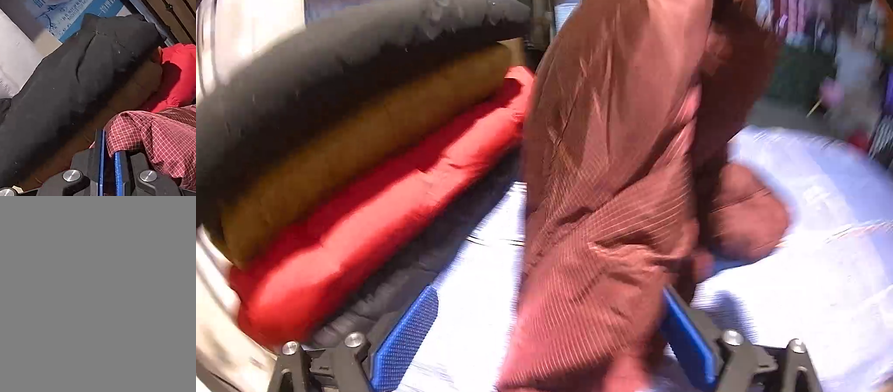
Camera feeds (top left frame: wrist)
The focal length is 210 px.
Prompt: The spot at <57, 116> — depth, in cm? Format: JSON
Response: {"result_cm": 39.8}

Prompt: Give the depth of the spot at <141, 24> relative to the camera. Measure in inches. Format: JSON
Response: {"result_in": 15.0}

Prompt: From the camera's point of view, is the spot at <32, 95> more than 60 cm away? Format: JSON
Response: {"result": false}

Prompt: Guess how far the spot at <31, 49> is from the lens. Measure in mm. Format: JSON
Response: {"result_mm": 656}

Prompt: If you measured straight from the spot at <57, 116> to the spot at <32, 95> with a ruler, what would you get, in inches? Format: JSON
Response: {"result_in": 3.0}

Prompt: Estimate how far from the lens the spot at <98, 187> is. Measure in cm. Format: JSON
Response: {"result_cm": 8.7}

